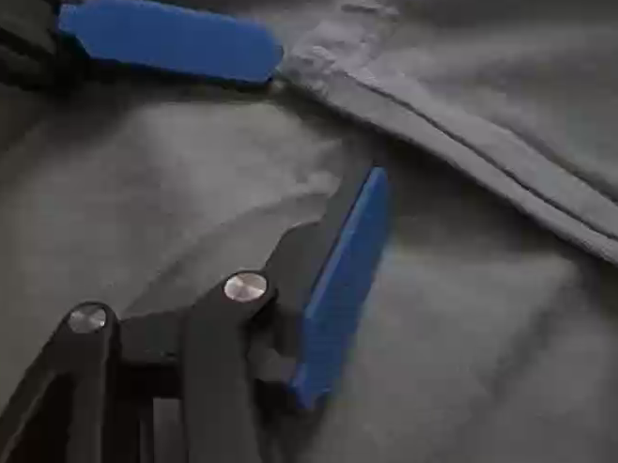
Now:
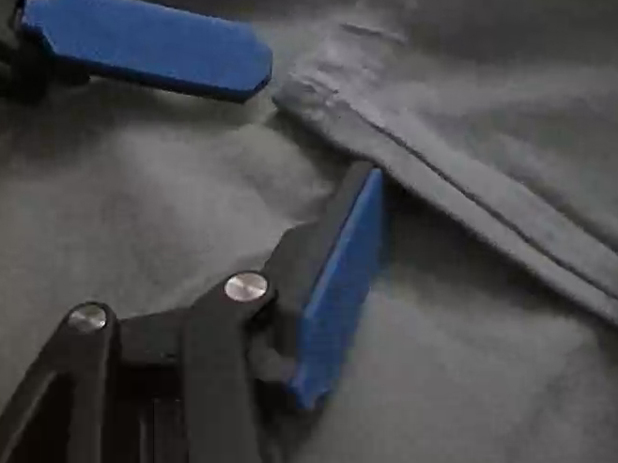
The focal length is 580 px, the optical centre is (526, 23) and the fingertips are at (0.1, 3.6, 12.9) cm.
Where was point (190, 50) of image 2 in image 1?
[209, 47]
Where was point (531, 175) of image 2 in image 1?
[517, 124]
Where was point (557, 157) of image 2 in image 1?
[540, 106]
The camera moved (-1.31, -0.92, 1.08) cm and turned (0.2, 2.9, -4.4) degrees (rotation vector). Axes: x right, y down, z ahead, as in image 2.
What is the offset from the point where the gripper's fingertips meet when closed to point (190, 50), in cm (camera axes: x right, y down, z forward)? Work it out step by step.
In image 1: (209, 47)
Lens distortion: too large to triangulate
Depth by eye: about 11.5 cm
Right of the camera: about -7.6 cm
Down from the camera: about 0.6 cm
Offset = (right, down, depth) - fingertips = (-7.6, 0.6, 11.5) - (0.1, 3.6, 12.9) = (-7.7, -3.0, -1.4) cm
Between the fingers? no
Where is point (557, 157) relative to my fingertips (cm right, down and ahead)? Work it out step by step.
In image 1: (540, 106)
Lens distortion: small
Corrected for the turn = (540, 106) rotated by (-0.2, -2.9, 4.4) degrees = (504, 108)
Disparity in x = 504 - 557 = -53 px
Pixels from centre = 504 - 526 = -22 px
Depth = (focal length * move right - pixels from centre * move ahead) / disparity = (580 * (-1.31) - (-22) * 1.08) / (-53) = (-759.8 - (-23.76)) / (-53) = -736.04 / (-53) = 13.9 cm
Right of the camera = (x - centre x) * depth / focal length = (557 - 526) * 13.9 / 580 = 0.7 cm
Down from the camera = (y - centre y) * depth / focal length = (157 - 23) * 13.9 / 580 = 3.2 cm
Offset = (right, down, depth) - fingertips = (0.7, 3.2, 13.9) - (0.1, 3.6, 12.9) = (0.6, -0.4, 1.0) cm
Between the fingers? maybe
